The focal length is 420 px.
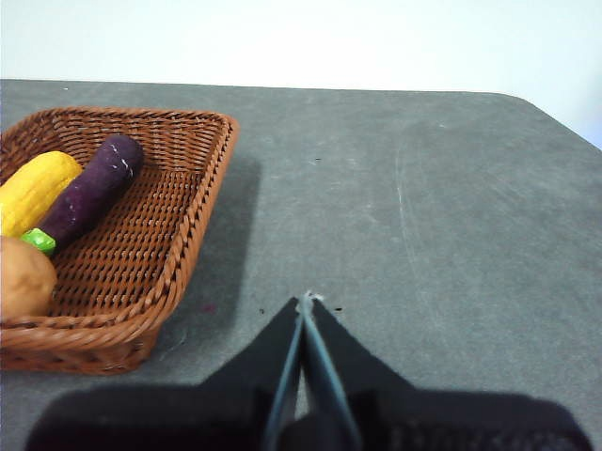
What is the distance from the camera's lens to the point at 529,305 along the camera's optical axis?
1.007 ft

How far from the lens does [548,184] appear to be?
0.46 metres

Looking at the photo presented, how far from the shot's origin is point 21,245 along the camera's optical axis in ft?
0.78

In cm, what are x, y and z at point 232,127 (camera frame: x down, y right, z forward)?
(-8.9, -7.0, 39.1)

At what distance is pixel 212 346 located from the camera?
10.34 inches

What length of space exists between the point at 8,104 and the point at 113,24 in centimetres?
18.8

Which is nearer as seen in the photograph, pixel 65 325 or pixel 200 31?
pixel 65 325

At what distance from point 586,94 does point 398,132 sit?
409 mm

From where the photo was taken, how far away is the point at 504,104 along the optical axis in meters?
0.70

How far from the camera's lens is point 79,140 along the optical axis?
407 mm

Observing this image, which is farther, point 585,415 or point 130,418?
point 585,415

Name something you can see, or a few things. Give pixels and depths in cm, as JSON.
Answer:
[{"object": "eggplant", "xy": [87, 193], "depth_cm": 31.4}, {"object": "corn", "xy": [36, 191], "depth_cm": 30.5}, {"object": "basket", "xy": [202, 221], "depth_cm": 27.5}, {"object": "potato", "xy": [21, 277], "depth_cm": 22.3}, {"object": "table", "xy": [451, 216], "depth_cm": 40.1}]

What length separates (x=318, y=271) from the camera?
1.075 ft

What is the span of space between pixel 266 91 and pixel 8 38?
395mm

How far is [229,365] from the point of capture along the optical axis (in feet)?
0.28

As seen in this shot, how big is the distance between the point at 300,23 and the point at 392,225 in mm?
415

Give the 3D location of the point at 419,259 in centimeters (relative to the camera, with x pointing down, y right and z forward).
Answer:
(2.9, 9.0, 34.5)

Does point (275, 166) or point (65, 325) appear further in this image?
point (275, 166)
